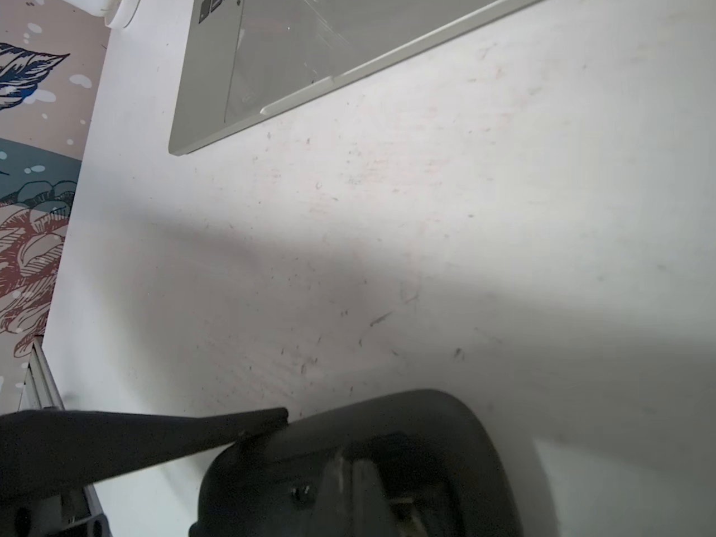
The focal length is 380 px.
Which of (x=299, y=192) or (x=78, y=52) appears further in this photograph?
(x=78, y=52)

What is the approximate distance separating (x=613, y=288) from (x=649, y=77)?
4.7 cm

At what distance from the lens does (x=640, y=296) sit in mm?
84

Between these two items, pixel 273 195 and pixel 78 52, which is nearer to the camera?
pixel 273 195

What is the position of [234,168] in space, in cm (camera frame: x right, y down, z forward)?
(-7.2, -5.5, 22.0)

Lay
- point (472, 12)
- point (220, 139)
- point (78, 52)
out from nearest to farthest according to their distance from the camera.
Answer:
point (472, 12)
point (220, 139)
point (78, 52)

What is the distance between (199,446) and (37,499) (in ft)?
0.11

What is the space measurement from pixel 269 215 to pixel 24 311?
61.9 cm

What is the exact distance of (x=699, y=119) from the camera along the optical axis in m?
0.08

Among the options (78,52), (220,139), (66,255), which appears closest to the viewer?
(220,139)

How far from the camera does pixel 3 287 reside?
555mm

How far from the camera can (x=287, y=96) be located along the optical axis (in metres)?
0.18

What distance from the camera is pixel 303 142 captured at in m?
0.18

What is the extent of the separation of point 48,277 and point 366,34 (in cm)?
66.7

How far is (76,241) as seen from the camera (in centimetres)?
48.4

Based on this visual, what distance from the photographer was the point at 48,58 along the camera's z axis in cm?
54.8

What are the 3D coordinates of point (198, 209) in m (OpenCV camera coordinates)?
(-0.105, -0.037, 0.246)

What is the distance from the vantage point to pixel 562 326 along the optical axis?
0.09m

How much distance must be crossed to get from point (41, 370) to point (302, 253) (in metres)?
0.56

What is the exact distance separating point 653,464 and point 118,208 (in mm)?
434

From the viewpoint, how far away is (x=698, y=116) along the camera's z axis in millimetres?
81

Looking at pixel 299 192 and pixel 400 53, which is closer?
pixel 400 53

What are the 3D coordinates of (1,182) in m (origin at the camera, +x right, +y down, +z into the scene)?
(-0.516, -0.117, 0.535)
